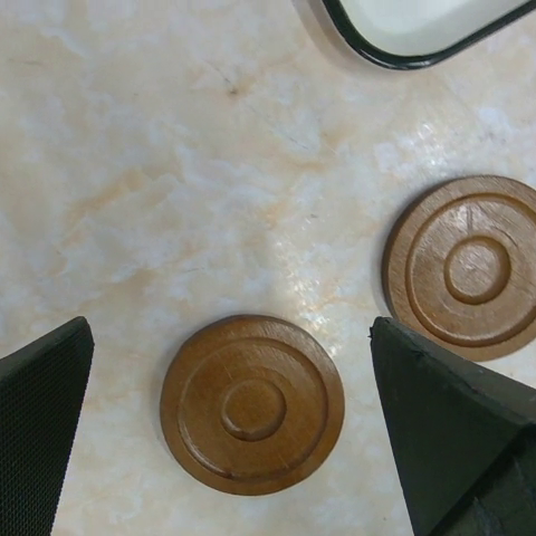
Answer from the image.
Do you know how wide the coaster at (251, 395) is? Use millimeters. about 108 mm
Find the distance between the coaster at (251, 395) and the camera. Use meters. about 0.285 m
